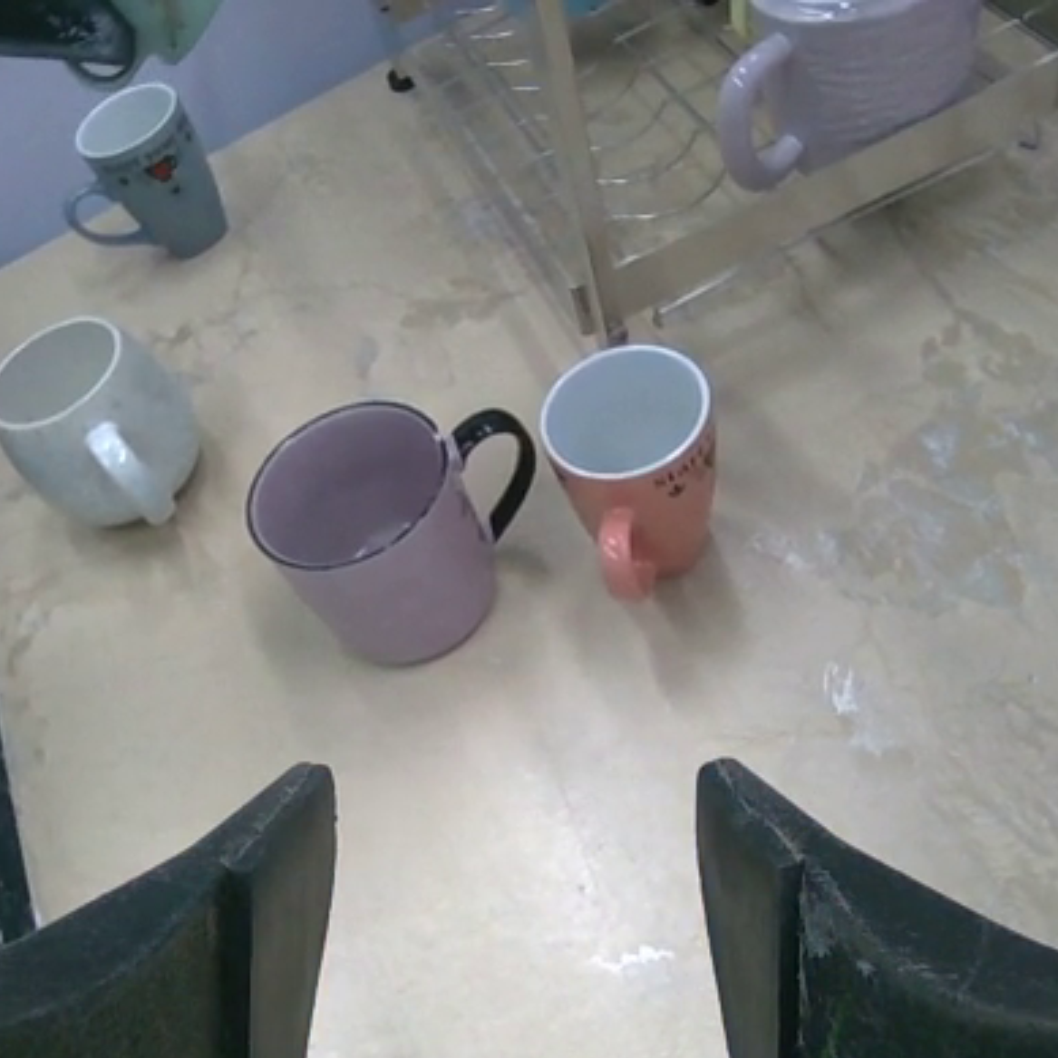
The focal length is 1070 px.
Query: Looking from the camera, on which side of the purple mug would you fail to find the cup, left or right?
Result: left
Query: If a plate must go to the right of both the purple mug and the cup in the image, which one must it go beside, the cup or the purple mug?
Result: the cup
